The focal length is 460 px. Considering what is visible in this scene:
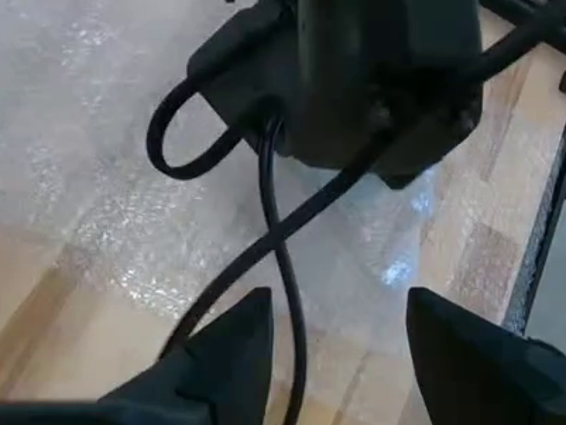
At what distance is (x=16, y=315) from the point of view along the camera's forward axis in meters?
0.300

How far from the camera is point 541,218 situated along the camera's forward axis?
0.388 meters

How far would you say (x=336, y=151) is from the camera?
170 mm

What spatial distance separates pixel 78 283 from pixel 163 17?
0.745ft

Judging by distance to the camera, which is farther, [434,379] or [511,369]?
[434,379]

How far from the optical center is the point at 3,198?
32.3cm

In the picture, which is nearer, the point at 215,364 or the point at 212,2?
the point at 215,364

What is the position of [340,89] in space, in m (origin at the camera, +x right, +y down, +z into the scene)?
(0.017, -0.036, 0.137)

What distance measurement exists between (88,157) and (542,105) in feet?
1.325

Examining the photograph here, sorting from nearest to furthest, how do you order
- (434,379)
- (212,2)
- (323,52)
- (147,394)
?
1. (147,394)
2. (434,379)
3. (323,52)
4. (212,2)

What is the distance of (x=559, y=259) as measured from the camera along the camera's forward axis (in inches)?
50.20

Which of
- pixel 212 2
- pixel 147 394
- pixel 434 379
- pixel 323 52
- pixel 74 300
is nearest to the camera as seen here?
pixel 147 394

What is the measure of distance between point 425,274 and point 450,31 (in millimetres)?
259

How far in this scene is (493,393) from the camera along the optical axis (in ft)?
0.214

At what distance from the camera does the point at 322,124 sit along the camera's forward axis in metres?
0.155

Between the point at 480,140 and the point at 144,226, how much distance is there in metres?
0.294

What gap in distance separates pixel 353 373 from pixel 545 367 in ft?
0.893

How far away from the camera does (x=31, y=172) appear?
331 mm

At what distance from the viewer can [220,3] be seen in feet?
1.324

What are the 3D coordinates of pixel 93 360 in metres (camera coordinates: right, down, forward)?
(-0.123, 0.097, 0.298)

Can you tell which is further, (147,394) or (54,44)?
(54,44)

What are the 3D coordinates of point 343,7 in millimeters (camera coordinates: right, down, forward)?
(18, -59, 134)

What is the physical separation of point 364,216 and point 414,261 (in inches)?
2.08
